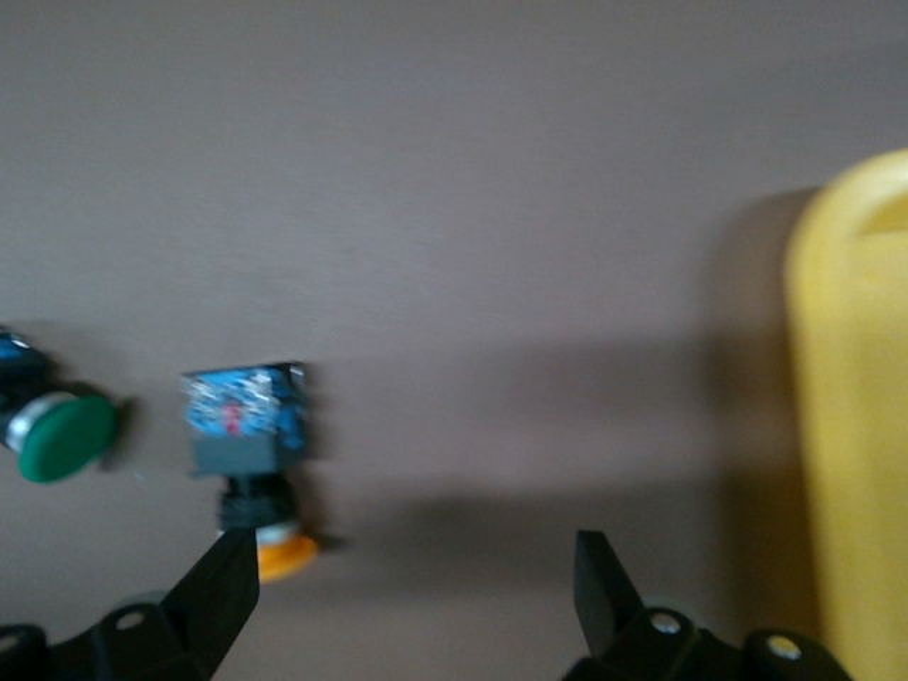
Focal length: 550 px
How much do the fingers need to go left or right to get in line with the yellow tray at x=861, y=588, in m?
right 0.141 meters
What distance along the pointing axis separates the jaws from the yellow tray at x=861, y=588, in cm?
0.7 centimeters
